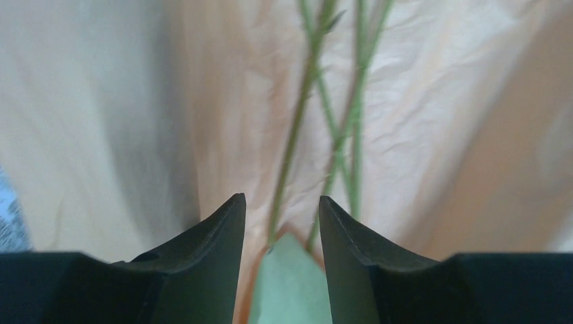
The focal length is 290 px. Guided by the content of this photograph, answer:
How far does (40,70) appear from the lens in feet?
0.711

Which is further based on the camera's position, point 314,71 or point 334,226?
point 314,71

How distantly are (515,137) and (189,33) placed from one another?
261 millimetres

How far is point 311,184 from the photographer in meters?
0.229

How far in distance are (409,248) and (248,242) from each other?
132mm

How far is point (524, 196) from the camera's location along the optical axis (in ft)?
0.759

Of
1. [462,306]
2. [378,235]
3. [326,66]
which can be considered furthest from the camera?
[326,66]

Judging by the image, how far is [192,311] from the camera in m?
0.064

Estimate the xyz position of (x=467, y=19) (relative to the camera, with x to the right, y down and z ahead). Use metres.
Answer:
(0.131, -0.106, 0.209)

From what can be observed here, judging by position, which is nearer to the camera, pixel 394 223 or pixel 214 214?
pixel 214 214

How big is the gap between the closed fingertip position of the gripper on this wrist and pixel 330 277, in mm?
50

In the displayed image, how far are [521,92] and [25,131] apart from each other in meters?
0.384

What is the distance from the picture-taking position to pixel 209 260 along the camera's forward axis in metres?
0.076

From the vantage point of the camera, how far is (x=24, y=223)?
23.7cm

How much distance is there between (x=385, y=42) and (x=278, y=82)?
8.4 cm

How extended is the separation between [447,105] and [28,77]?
0.319 m

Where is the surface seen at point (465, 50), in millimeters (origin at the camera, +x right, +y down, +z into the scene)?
(131, -85, 213)

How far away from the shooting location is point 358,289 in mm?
68

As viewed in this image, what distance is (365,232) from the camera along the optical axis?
95 mm

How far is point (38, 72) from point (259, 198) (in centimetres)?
19.3

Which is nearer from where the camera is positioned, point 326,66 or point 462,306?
point 462,306

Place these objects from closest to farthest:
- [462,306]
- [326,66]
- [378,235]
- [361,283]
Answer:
[462,306] → [361,283] → [378,235] → [326,66]

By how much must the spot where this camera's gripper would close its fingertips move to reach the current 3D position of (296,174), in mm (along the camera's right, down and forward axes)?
(9, -11, 79)

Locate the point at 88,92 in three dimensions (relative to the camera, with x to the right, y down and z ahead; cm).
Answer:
(-15.2, -5.5, 21.9)

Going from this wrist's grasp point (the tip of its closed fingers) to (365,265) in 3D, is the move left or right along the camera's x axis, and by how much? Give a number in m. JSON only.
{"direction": "right", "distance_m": 0.019}

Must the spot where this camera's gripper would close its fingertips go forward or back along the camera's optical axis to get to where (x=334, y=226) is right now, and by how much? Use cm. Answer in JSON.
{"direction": "back", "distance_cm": 4.9}

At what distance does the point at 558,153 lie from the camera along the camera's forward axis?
0.226 m
